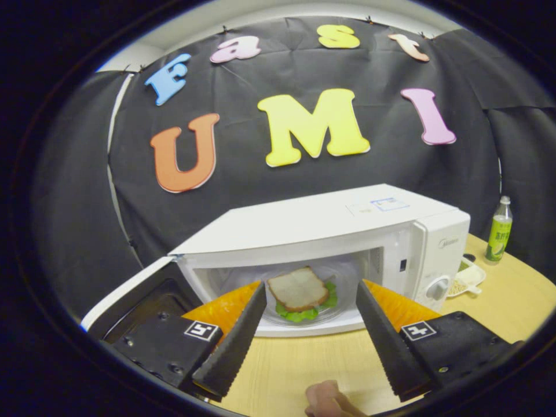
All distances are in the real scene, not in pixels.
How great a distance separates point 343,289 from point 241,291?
31.5 centimetres

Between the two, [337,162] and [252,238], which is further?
[337,162]

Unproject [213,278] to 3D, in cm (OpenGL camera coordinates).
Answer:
(-13.7, -15.9, -33.8)

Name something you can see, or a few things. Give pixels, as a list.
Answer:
- sandwich (300,292)

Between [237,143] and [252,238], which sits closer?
[252,238]

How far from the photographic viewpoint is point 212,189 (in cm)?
59.9

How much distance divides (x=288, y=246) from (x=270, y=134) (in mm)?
452

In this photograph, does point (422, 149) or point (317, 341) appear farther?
point (422, 149)

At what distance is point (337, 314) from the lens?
284 mm

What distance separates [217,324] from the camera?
0.081 meters

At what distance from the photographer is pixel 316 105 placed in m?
0.507

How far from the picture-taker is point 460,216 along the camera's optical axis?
158 millimetres

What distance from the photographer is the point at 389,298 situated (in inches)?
3.74

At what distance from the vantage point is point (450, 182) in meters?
0.480

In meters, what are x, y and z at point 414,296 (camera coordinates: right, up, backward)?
(0.188, -0.145, -0.181)

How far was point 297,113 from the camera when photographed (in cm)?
52.0

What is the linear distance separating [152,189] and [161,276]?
55.4 cm

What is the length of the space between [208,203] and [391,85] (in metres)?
0.826
